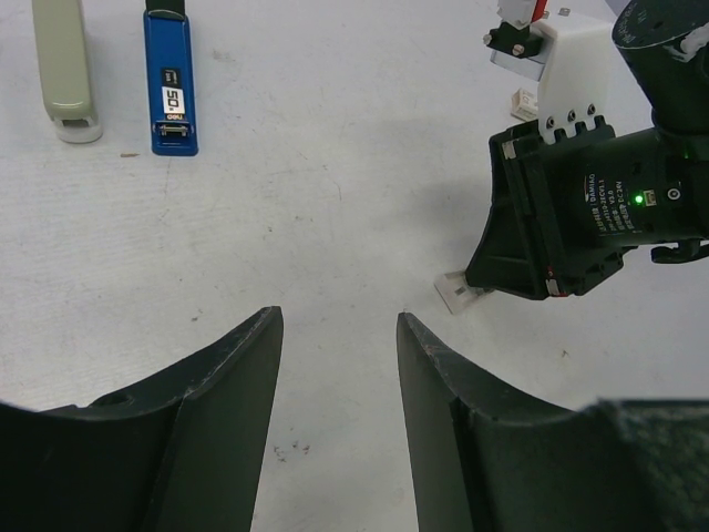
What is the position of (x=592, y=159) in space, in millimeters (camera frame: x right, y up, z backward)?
(121, 56, -217)

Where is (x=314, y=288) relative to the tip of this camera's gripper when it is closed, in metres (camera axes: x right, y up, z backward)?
(-0.022, 0.004, -0.164)

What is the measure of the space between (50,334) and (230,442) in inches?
8.47

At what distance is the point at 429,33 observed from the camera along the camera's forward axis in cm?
48.2

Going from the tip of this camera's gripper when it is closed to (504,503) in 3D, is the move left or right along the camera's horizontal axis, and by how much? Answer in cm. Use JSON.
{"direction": "right", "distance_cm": 2.4}

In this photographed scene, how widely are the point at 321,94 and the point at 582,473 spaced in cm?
40.1

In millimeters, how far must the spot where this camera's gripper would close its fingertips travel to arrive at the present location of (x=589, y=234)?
154

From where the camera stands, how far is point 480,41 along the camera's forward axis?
1.668 feet

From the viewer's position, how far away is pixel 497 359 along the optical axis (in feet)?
1.113

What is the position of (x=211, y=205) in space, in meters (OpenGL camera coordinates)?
(-0.102, 0.047, -0.314)

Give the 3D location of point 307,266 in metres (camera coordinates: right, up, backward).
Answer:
(-0.033, 0.003, -0.319)

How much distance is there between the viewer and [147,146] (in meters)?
0.317

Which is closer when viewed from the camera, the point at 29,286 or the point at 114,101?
the point at 29,286

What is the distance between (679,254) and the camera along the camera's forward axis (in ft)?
0.695

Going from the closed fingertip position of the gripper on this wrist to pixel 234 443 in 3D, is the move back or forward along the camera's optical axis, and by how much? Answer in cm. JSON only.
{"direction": "back", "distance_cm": 5.4}

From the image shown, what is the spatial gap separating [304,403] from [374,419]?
1.93 inches

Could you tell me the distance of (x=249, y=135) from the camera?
350mm

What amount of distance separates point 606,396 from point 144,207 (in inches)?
15.26

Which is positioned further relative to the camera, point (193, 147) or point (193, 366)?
point (193, 147)

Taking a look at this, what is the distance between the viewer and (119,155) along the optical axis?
307 millimetres

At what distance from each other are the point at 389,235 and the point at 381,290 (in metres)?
0.050

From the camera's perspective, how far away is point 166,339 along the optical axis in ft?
0.880

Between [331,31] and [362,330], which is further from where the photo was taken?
[331,31]

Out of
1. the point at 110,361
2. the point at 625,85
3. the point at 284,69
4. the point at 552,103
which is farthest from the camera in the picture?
the point at 625,85

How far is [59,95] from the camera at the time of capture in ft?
0.893

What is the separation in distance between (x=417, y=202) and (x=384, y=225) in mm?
42

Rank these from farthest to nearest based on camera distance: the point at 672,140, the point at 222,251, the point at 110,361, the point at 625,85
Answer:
1. the point at 625,85
2. the point at 222,251
3. the point at 110,361
4. the point at 672,140
